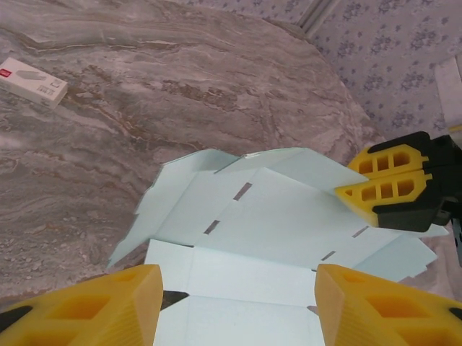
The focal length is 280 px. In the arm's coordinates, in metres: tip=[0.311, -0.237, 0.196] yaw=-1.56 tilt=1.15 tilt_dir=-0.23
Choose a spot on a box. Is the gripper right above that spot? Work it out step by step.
Box: pixel (22, 79)
Going straight down, the gripper lands at: (129, 339)
Gap right in the image: about -0.154 m
Gap up in the image: about 0.206 m
Image right, in the arm's axes = (cos(yaw), sin(yaw)) = (cos(-1.56), sin(-1.56)) = (0.011, -1.000)
Image up, in the arm's axes = (-sin(yaw), cos(yaw)) = (1.000, 0.011)
Move = gap right * image right + gap up * image up = -0.154 * (0.011, -1.000) + 0.206 * (1.000, 0.011) = (0.204, 0.156) m
Goal = tip + move = (0.311, -0.237) + (0.204, 0.156) = (0.515, -0.081) m
Length of the move = sqrt(0.204^2 + 0.156^2) = 0.257 m
Lined up (within 0.02 m)? 0.257 >= 0.02, so no
